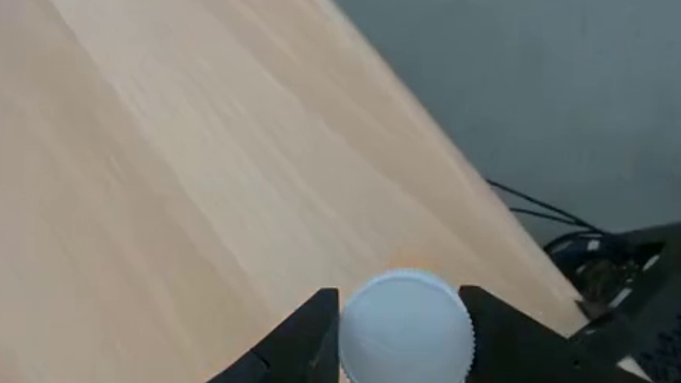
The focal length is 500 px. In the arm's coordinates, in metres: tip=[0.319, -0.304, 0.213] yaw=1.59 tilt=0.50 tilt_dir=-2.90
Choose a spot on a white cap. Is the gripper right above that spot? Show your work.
White cap: at (405, 323)
Going straight down, the gripper lands at: (396, 304)
Error right in the picture ≈ 0.002 m
Error up in the picture ≈ -0.003 m
Picture right, in the arm's axes = (cos(yaw), sin(yaw)) = (cos(1.59), sin(1.59)) = (-0.019, 1.000)
Picture up, in the arm's axes = (-sin(yaw), cos(yaw)) = (-1.000, -0.019)
Move = error right · picture right + error up · picture up = 0.002 · (-0.019, 1.000) + (-0.003) · (-1.000, -0.019) = (0.003, 0.002) m
New position = tip + move = (0.319, -0.304) + (0.003, 0.002) = (0.322, -0.302) m
Distance to move = √(0.003² + 0.002²) = 0.004 m
Lined up (within 0.02 m)? 0.004 < 0.02, so yes
